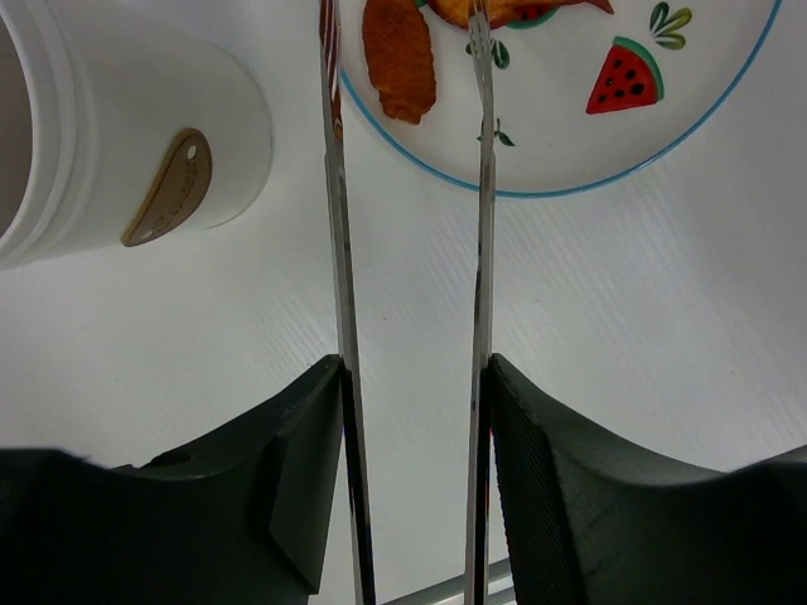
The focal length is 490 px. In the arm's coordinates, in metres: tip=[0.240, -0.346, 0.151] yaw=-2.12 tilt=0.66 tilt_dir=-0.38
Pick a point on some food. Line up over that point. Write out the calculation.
Food: pixel (396, 37)
Spot straight below the gripper: (447, 285)
Gap right in the picture ≈ -0.023 m
Gap up in the picture ≈ 0.123 m
Picture right, in the arm's axes = (cos(yaw), sin(yaw)) = (cos(-2.12), sin(-2.12)) = (-0.522, -0.853)
Picture up, in the arm's axes = (-sin(yaw), cos(yaw)) = (0.853, -0.522)
Move = gap right × picture right + gap up × picture up = -0.023 × (-0.522, -0.853) + 0.123 × (0.853, -0.522) = (0.117, -0.045) m
Target = tip + move = (0.240, -0.346) + (0.117, -0.045) = (0.357, -0.391) m
Distance to move = √(0.117² + (-0.045)²) = 0.125 m
Lined up to begin with (within 0.02 m)? 0.125 ≥ 0.02, so no
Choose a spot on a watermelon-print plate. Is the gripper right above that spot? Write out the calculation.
Watermelon-print plate: pixel (600, 91)
Spot straight below the gripper: (447, 285)
Gap right in the picture ≈ 0.075 m
Gap up in the picture ≈ 0.100 m
Picture right, in the arm's axes = (cos(yaw), sin(yaw)) = (cos(-2.12), sin(-2.12)) = (-0.522, -0.853)
Picture up, in the arm's axes = (-sin(yaw), cos(yaw)) = (0.853, -0.522)
Move = gap right × picture right + gap up × picture up = 0.075 × (-0.522, -0.853) + 0.100 × (0.853, -0.522) = (0.046, -0.116) m
Target = tip + move = (0.240, -0.346) + (0.046, -0.116) = (0.286, -0.462) m
Distance to move = √(0.046² + (-0.116)²) = 0.125 m
Lined up (within 0.02 m)? 0.125 ≥ 0.02, so no
